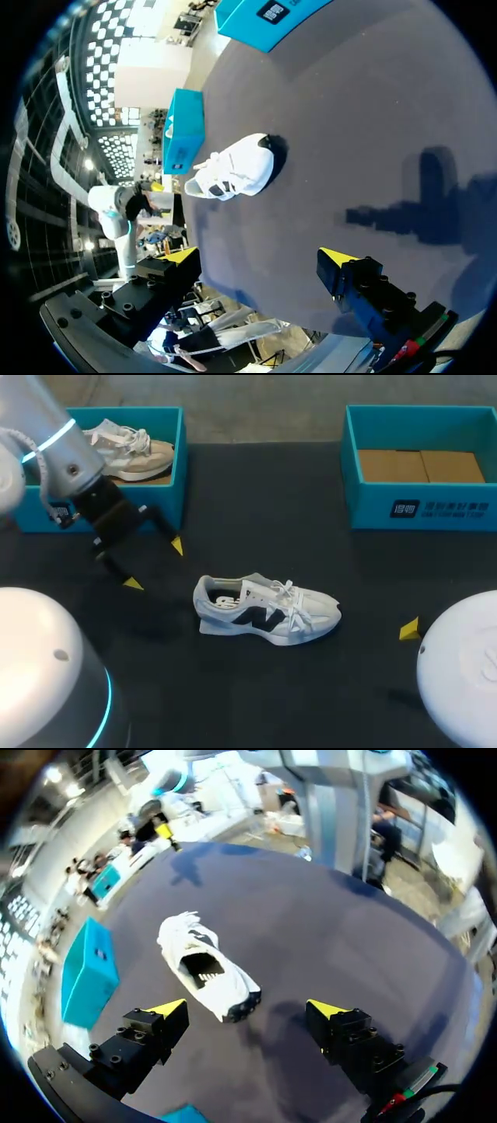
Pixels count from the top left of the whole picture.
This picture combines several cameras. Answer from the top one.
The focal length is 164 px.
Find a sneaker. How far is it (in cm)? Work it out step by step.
Pixel: (231, 175)
Endpoints: (221, 151), (241, 194)
Span in the image = √((241 − 221)² + (194 − 151)²) = 47 px
Real span ≈ 9.8 cm
Depth = focal length × real span / span in the image = 164 × 9.8 / 47 = 34.2 cm
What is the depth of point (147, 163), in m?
5.862
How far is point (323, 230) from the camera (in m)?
0.241
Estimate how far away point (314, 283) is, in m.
0.253
